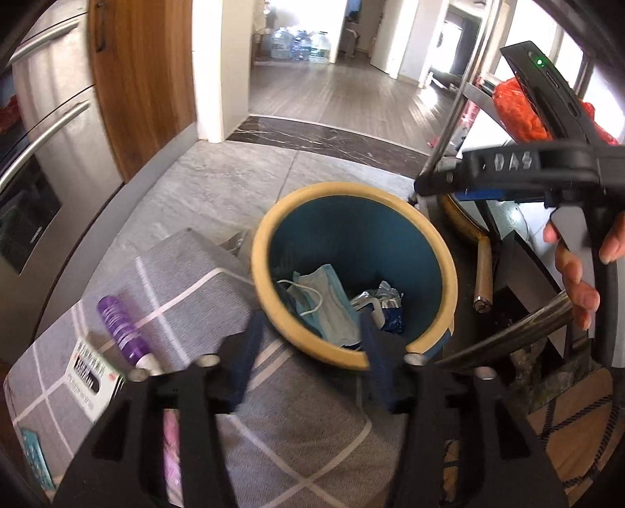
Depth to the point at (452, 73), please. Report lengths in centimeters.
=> Approx. 271.4 cm.
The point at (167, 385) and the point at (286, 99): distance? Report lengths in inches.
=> Approx. 59.0 in.
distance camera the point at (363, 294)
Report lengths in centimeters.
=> Approx. 40.5 cm.
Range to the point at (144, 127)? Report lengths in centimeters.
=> Approx. 50.5 cm.
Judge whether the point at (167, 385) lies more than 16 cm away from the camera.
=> No.
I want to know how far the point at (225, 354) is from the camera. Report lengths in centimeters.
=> Approx. 8.1 cm.
